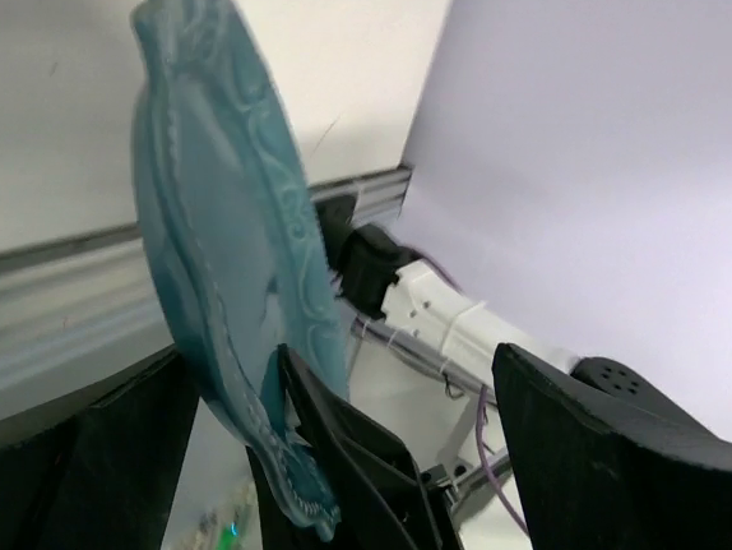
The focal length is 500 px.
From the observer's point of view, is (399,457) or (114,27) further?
(114,27)

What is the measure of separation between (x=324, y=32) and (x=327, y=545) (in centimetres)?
45.0

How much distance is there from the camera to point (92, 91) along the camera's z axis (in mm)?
307

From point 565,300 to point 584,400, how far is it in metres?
0.727

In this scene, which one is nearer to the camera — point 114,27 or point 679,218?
point 114,27

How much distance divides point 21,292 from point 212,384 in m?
0.269

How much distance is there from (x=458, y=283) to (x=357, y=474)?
0.704 metres

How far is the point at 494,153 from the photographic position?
2.501 feet

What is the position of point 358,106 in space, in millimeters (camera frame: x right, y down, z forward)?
(-8, -201, 602)

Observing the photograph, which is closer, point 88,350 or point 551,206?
point 88,350

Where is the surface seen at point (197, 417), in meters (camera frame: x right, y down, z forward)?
(-0.204, 0.172, 0.596)

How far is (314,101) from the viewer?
0.516 metres

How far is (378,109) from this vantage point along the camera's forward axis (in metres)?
0.644

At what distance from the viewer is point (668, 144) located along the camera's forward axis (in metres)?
0.647

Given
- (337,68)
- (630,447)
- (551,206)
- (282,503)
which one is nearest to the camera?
(630,447)

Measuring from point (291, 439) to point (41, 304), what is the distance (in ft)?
0.851

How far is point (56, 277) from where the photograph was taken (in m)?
0.343

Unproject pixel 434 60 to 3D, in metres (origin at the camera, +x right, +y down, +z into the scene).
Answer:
(0.104, -0.325, 0.763)

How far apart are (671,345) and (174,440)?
2.533ft

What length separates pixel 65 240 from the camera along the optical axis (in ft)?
1.106

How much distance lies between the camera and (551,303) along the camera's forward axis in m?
0.784

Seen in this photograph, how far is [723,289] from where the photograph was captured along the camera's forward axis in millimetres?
662

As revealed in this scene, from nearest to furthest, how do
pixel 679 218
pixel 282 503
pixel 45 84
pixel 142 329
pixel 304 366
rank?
1. pixel 282 503
2. pixel 304 366
3. pixel 45 84
4. pixel 142 329
5. pixel 679 218
